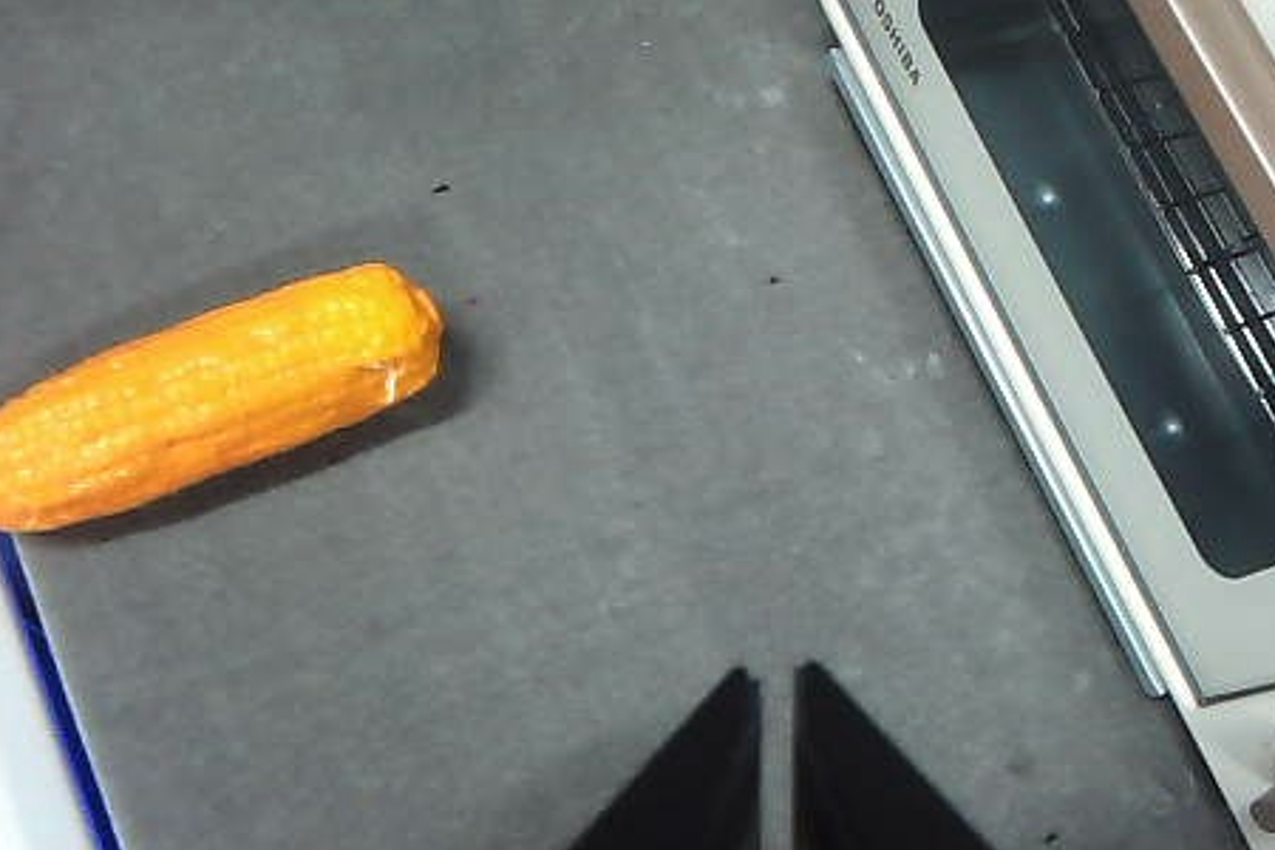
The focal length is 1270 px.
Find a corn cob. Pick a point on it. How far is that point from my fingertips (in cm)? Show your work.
Where the fingertips would meet: pixel (780, 705), depth ≈ 12.3 cm
Corn cob: pixel (233, 386), depth ≈ 35.7 cm
Ahead = object depth − fingertip depth = 35.7 − 12.3 = 23.4 cm
Right of the fingertips ≈ -15.1 cm
Down from the fingertips ≈ -3.3 cm
Straight-line distance = √(ahead² + right² + down²) = √(23.4² + (-15.1)² + (-3.3)²) = 28.0 cm
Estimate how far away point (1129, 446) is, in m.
0.419
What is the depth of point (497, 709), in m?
0.387
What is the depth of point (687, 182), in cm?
47.6
